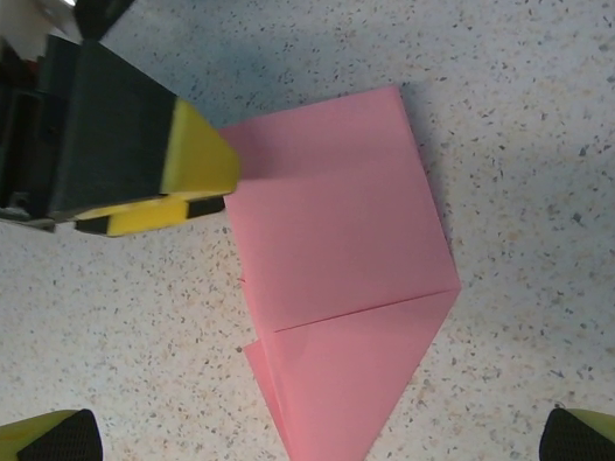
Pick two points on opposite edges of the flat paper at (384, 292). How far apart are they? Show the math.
True span ≈ 10.7 cm
Edges: (256, 334), (455, 270)
Span in pixels = √((455 - 256)² + (334 - 270)²) = 209 px
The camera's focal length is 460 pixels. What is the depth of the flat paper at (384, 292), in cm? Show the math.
Depth = focal length × true span / span in pixels = 460 × 10.7 / 209 = 23.6 cm
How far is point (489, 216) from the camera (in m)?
0.22
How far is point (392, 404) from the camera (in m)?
0.21
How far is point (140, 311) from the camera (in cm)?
29.8
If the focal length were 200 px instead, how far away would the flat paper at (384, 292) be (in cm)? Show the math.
Depth = focal length × true span / span in pixels = 200 × 10.7 / 209 = 10.2 cm
